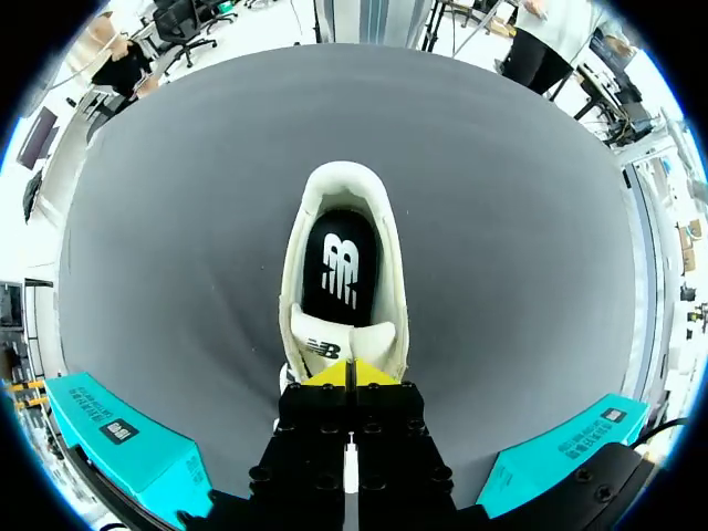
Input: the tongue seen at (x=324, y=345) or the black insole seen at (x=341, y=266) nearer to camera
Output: the tongue
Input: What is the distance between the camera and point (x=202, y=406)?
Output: 20.6cm
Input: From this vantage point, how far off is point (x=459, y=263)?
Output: 22.8cm
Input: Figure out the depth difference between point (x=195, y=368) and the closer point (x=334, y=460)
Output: 16.3cm
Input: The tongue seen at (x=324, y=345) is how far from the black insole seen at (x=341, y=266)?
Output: 7.9cm
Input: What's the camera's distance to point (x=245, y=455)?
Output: 19.9cm
